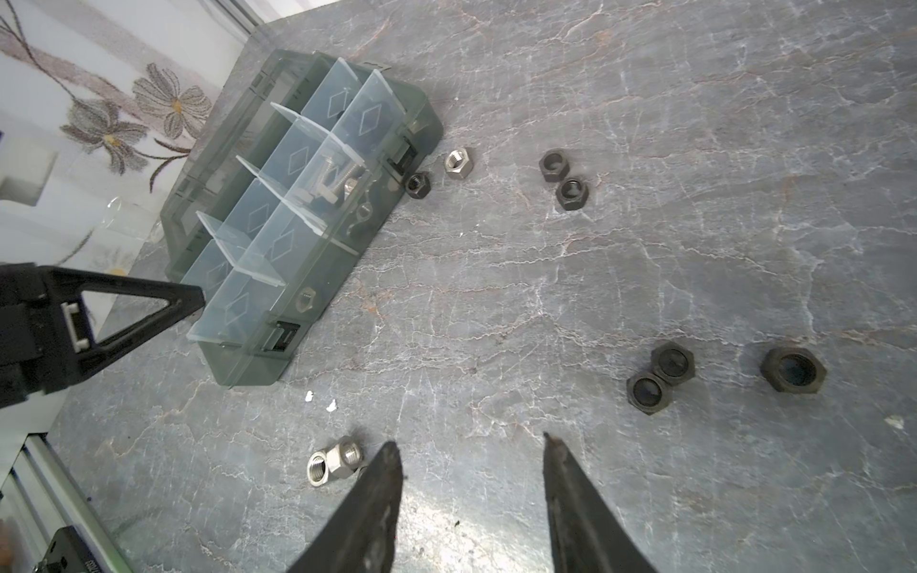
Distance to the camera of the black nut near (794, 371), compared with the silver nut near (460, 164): closer.
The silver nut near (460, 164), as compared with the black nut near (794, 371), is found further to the left in the image.
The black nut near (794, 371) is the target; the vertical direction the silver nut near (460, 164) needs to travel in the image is down.
